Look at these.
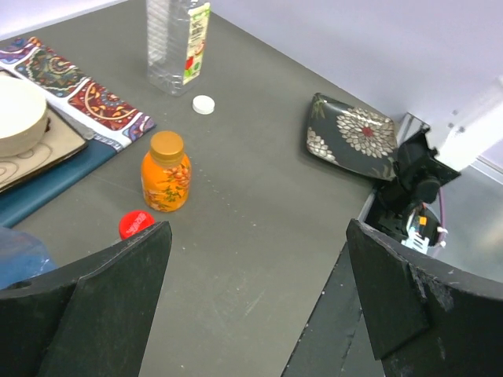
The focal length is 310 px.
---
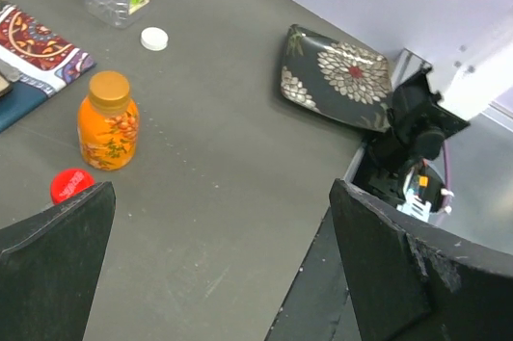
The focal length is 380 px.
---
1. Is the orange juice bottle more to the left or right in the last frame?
Left.
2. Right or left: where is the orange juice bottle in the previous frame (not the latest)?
Left.
